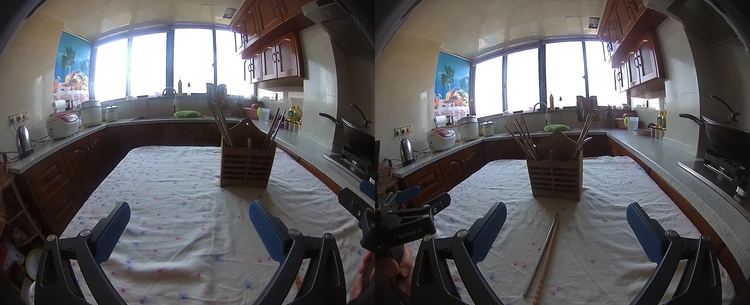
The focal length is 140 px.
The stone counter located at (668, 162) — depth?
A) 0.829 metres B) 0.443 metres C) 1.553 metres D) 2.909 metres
B) 0.443 metres

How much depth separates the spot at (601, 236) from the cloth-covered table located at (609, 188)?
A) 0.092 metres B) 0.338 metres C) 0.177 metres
C) 0.177 metres

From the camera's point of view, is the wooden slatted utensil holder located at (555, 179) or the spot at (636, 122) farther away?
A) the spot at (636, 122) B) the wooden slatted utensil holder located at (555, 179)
A) the spot at (636, 122)

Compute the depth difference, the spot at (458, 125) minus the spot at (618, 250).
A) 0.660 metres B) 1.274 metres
B) 1.274 metres

